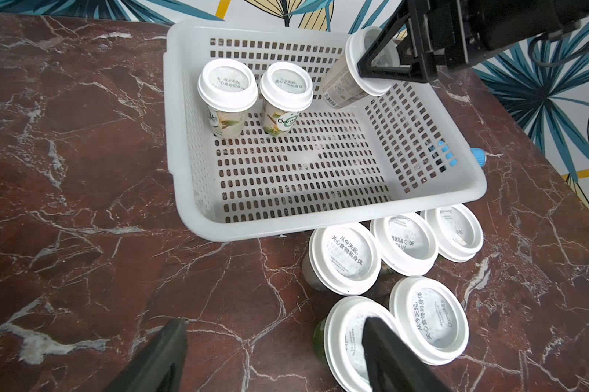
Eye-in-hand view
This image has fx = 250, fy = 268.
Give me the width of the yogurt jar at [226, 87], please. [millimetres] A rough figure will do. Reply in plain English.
A grasp on the yogurt jar at [226, 87] requires a jaw opening of about 64 mm.
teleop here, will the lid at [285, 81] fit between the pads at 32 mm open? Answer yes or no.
No
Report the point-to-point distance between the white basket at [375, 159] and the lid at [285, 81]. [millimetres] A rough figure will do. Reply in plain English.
In the real scene, the white basket at [375, 159] and the lid at [285, 81] are separated by 192 mm, point to point.
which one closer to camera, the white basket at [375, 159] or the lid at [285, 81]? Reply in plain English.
Of the white basket at [375, 159] and the lid at [285, 81], nearest the camera position is the lid.
